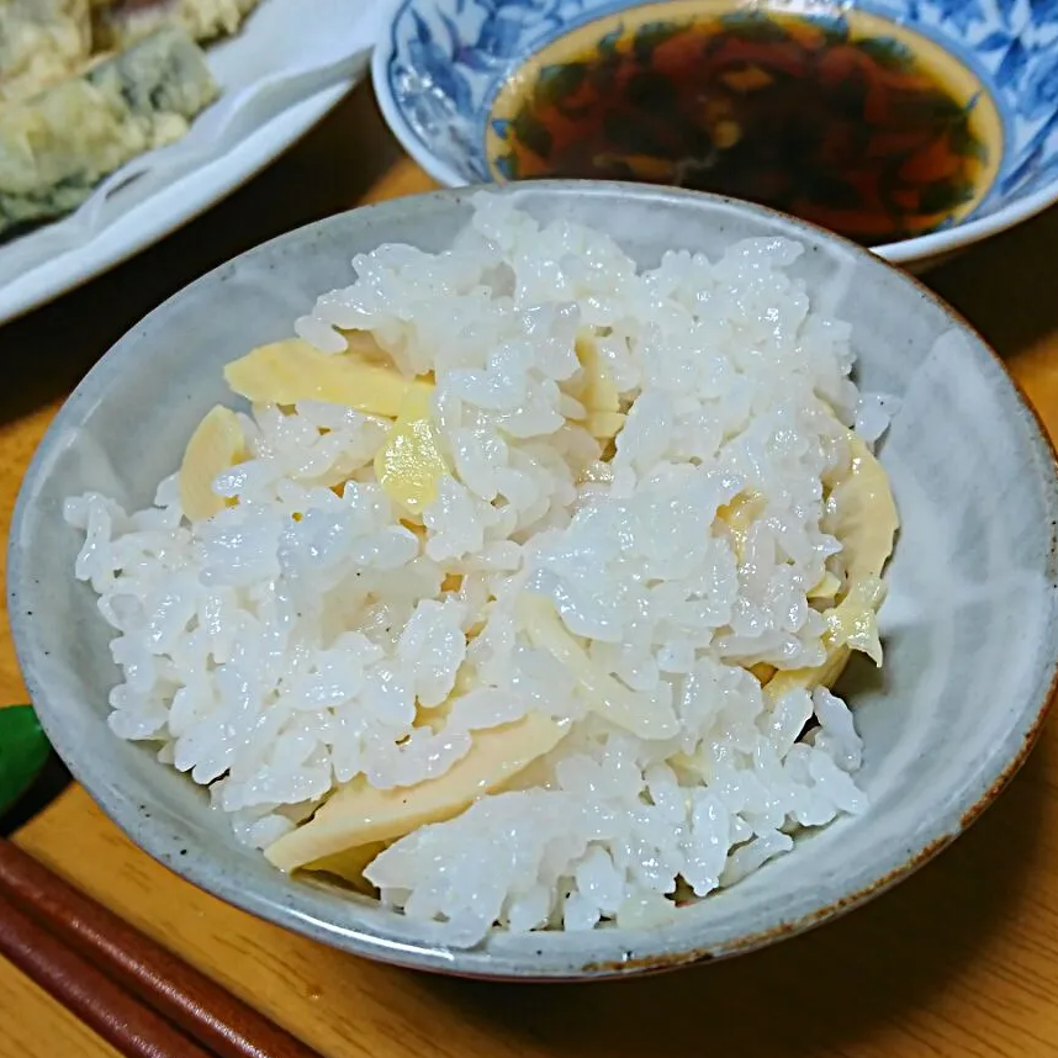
How far is the grey ceramic bowl rim at 461,958 from me, looking through this camera?
(1) 110 millimeters
(2) 185 millimeters
Answer: (2) 185 millimeters
width of the white rice at 514,523?
(1) 49 millimeters
(2) 100 millimeters
(3) 24 millimeters
Answer: (2) 100 millimeters
Estimate the real-world distance between the dipping sauce at 761,114 and the white rice at 514,523.
(1) 63 millimeters
(2) 31 millimeters
(3) 127 millimeters
(4) 16 millimeters
Answer: (3) 127 millimeters
What would the dipping sauce at 761,114 measure tip to tip?
(1) 49 millimeters
(2) 27 millimeters
(3) 90 millimeters
Answer: (3) 90 millimeters
